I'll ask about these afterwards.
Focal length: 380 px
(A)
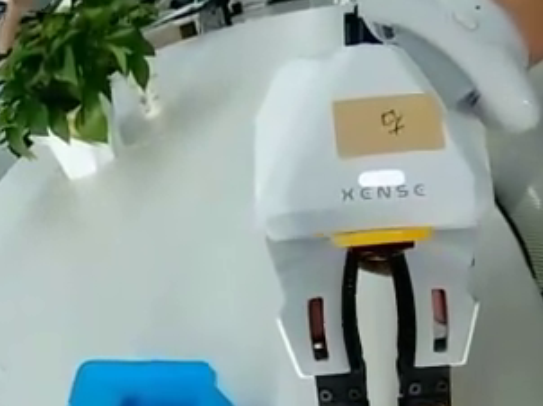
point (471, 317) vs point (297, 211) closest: Point (297, 211)
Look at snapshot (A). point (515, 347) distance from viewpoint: 20.6 centimetres
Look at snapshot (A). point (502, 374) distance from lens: 19.5 centimetres
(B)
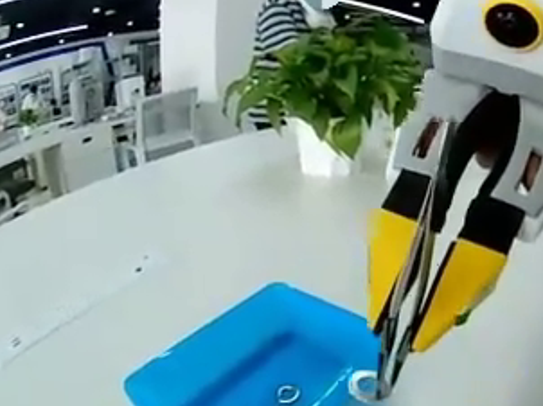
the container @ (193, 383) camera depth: 27.3 centimetres
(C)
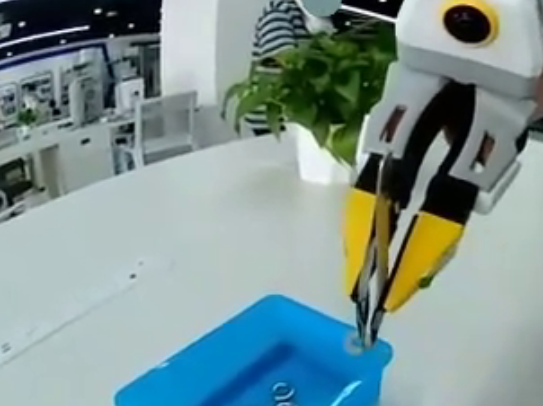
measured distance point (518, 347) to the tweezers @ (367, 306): 23.2 centimetres
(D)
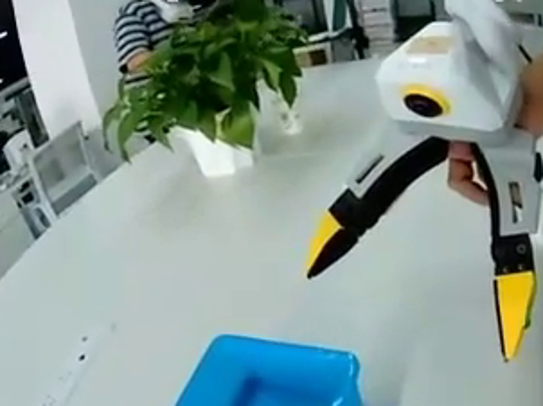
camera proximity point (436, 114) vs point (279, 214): Point (436, 114)
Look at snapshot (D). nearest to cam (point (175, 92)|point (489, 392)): Point (489, 392)
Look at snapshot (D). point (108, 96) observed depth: 288.2 centimetres
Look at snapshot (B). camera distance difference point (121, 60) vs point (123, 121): 277.1 centimetres
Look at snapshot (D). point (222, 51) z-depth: 57.2 centimetres
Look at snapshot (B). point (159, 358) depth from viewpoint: 25.4 centimetres
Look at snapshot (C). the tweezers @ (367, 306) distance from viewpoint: 16.1 centimetres
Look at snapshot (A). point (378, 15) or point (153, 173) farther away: Point (153, 173)
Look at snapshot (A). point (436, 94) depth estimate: 8.3 centimetres
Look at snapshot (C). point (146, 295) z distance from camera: 43.2 centimetres
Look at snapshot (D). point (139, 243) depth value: 61.9 centimetres
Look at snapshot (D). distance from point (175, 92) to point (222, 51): 11.2 centimetres
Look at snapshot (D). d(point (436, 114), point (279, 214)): 36.7 centimetres
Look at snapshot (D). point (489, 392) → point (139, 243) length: 56.1 centimetres
